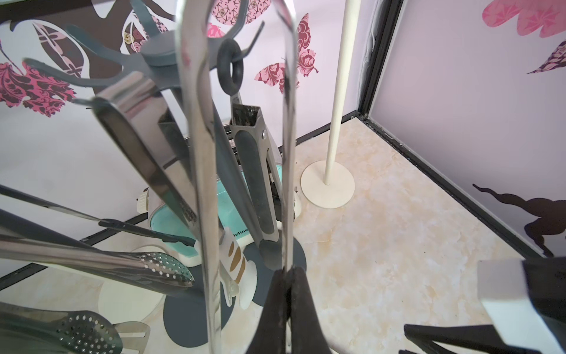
[request] Find the real distance, not the image one, between the dark grey rack located at (158, 52) and pixel (250, 180). I need it in centimeters. Answer in JSON.
[reply] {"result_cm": 8.3}
[request] Which is closest to the camera between pixel (250, 180) and the dark grey rack located at (158, 52)? Answer in JSON.
[reply] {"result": "dark grey rack located at (158, 52)"}
[request] Between pixel (99, 328) and pixel (368, 204), what's closest to the camera? Answer in JSON.
[reply] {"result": "pixel (99, 328)"}
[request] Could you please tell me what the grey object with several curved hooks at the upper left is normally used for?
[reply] It is normally used for hanging up utensils so they are easy to reach.
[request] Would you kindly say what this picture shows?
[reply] It shows metal kitchen utensils hanging from a grey hooked rack, above a pale surface enclosed by decorated white panels.
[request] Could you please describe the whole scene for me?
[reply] On the left, a number of metal utensils hang from a grey rack with curved hooks, with a mint-green object partly hidden behind them. A pale pole with a round base stands on a light, marbled surface, and the white panels around it are decorated with pink butterflies and flowers. Dark gripper parts are visible at the bottom, and a black and white object is at the lower right.
[request] Say whether pixel (386, 27) sits closer to the lens than pixel (317, 232) does. Answer in JSON.
[reply] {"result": false}
